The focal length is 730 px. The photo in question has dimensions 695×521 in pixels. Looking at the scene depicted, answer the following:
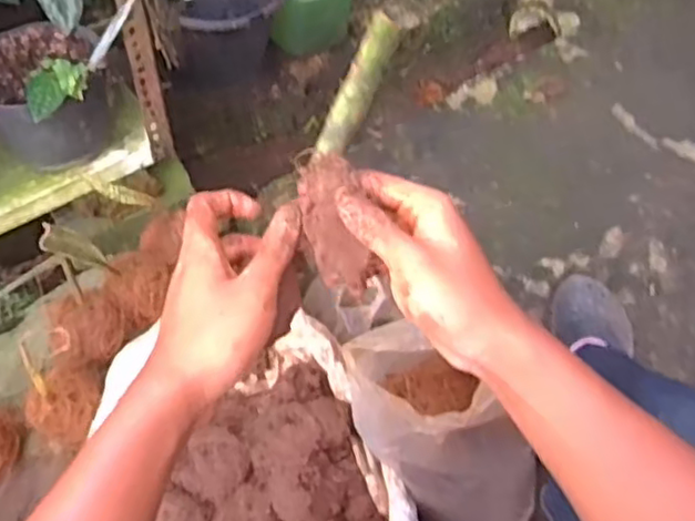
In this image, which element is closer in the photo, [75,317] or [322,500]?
[322,500]

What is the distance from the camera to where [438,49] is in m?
1.543

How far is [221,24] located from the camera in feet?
3.682

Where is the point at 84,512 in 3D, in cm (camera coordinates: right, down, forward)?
(-12.8, 12.2, 35.1)

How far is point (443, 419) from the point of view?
2.227 feet

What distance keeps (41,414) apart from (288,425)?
0.291m

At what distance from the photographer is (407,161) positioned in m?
1.235

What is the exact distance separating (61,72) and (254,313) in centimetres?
55.0

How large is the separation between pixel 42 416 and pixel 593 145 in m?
0.950

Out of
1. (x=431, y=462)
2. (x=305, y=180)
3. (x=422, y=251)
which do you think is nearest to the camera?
(x=422, y=251)

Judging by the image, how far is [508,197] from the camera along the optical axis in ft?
3.955

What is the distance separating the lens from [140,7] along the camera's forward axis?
838 millimetres

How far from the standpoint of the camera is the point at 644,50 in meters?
1.652

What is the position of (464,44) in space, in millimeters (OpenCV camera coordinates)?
(251, -464, 1589)

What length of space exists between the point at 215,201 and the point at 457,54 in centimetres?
122.6

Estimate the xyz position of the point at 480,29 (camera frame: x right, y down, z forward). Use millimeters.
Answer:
(282, -495, 1583)

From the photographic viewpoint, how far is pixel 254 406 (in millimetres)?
937

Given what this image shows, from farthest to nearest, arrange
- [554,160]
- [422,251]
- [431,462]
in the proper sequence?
[554,160] > [431,462] > [422,251]

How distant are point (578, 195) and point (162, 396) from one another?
0.967 meters

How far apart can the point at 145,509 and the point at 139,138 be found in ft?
2.434

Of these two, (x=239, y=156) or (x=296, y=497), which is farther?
(x=239, y=156)

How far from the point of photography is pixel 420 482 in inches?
31.38
